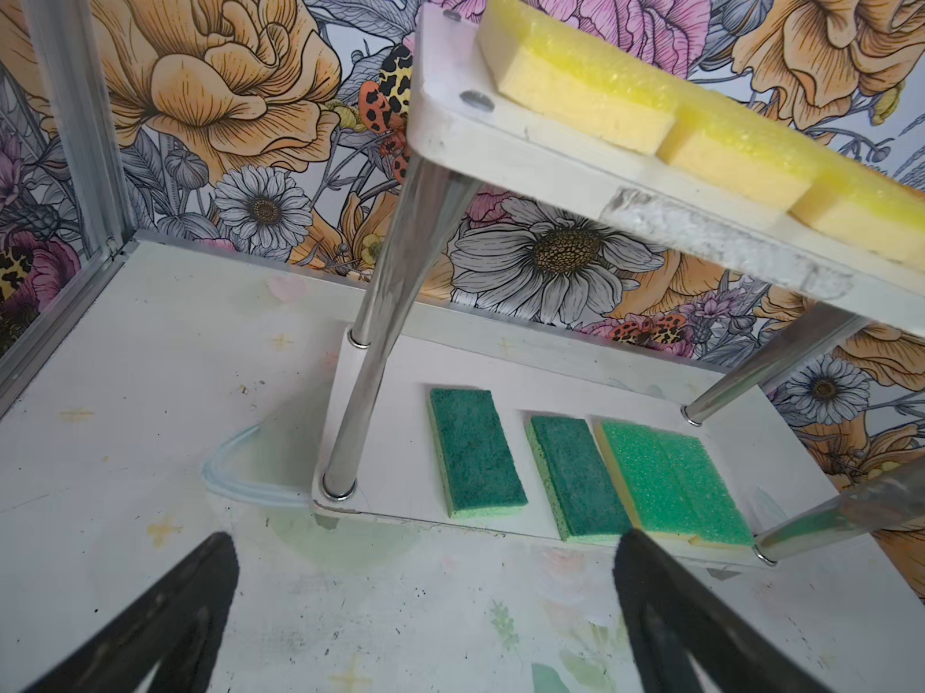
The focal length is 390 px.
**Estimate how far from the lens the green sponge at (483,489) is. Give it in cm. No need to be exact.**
34 cm.

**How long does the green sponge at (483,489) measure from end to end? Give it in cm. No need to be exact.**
12 cm.

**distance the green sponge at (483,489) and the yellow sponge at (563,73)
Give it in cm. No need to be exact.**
29 cm.

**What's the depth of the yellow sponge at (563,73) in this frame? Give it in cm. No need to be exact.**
14 cm.

